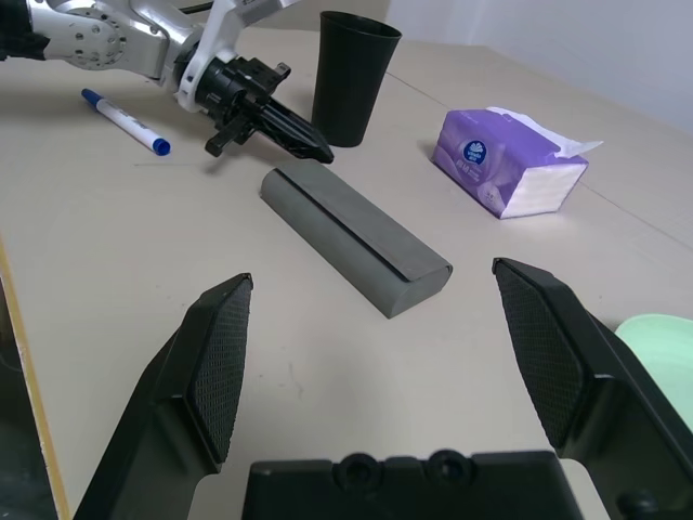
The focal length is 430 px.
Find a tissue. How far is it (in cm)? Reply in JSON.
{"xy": [518, 167], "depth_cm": 39.0}
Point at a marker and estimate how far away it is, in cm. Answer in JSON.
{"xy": [123, 119], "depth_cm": 38.5}
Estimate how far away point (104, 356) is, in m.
0.215
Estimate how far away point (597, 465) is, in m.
0.084
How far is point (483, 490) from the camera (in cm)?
5.9
